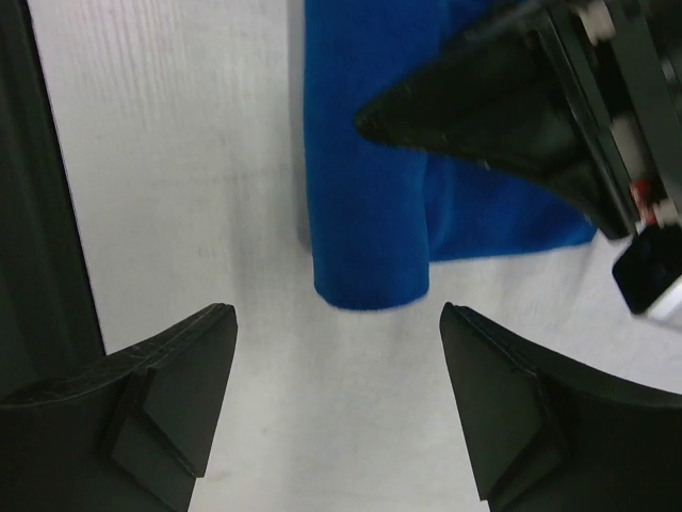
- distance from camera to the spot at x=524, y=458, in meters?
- 0.086 m
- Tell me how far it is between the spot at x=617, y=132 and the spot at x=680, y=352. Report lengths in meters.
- 0.317 m
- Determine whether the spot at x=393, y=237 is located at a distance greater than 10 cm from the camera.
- Yes
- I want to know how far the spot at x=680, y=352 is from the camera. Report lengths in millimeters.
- 363 mm
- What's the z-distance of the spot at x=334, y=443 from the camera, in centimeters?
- 32.8 cm
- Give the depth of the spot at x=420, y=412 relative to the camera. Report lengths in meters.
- 0.331 m
